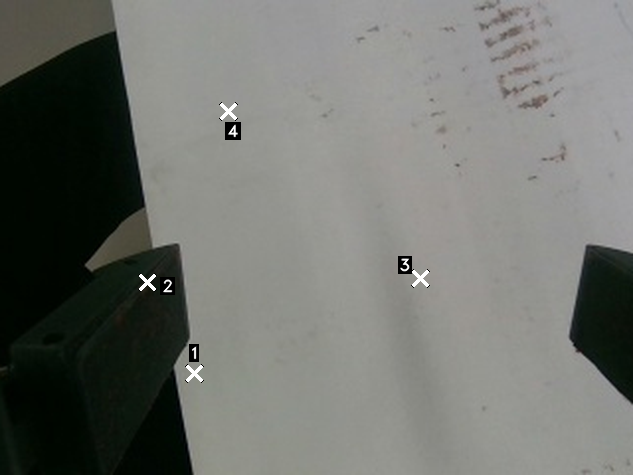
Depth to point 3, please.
23.7 cm.

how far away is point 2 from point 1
19.0 cm.

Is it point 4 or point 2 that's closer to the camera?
Point 2.

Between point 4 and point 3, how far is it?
15.5 cm.

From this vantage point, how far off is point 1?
25.3 cm.

